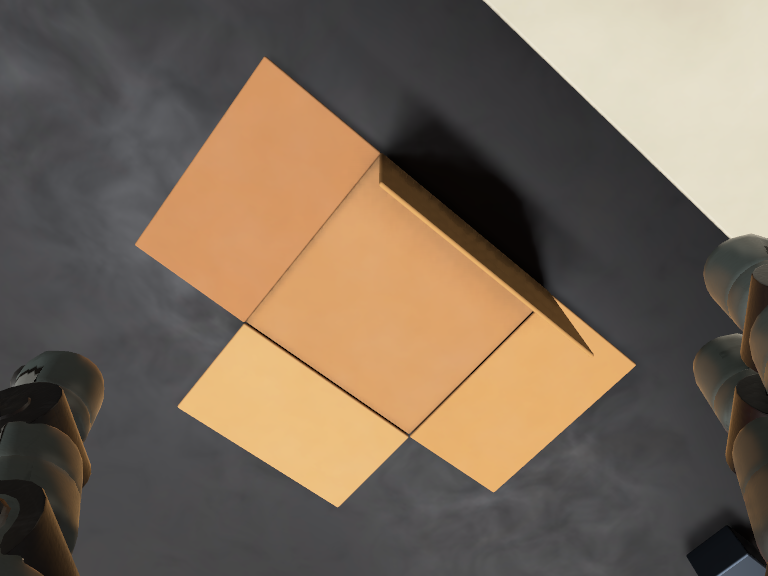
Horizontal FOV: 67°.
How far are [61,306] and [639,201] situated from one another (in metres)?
0.448

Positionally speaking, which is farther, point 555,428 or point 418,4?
point 555,428

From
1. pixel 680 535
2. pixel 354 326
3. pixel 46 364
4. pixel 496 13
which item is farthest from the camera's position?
pixel 680 535

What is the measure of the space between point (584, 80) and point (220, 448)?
1.344 ft

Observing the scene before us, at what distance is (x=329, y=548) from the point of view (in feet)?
1.793

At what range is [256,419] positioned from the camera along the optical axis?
0.485 meters

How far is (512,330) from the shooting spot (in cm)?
45.8

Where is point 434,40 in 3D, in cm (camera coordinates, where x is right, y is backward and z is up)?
(3.3, -38.1, 16.4)

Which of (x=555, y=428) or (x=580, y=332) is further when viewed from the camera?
(x=555, y=428)

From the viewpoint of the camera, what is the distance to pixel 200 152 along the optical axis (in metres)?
0.405

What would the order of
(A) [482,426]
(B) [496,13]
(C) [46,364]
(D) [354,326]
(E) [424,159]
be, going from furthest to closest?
(A) [482,426], (D) [354,326], (E) [424,159], (B) [496,13], (C) [46,364]

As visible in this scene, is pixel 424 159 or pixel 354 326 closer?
pixel 424 159

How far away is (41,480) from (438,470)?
0.457 m

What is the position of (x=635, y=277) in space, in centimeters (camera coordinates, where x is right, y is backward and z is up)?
(19.4, -44.5, 0.8)

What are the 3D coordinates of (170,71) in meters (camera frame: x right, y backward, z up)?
(-0.144, -0.388, 0.146)

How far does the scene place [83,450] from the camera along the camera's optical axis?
0.367 ft

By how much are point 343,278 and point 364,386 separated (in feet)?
0.318

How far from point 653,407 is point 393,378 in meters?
0.223

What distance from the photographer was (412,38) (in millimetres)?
381

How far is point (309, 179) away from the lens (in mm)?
410

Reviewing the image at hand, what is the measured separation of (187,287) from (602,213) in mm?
319

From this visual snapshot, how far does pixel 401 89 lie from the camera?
15.46 inches

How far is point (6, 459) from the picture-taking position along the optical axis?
0.089m
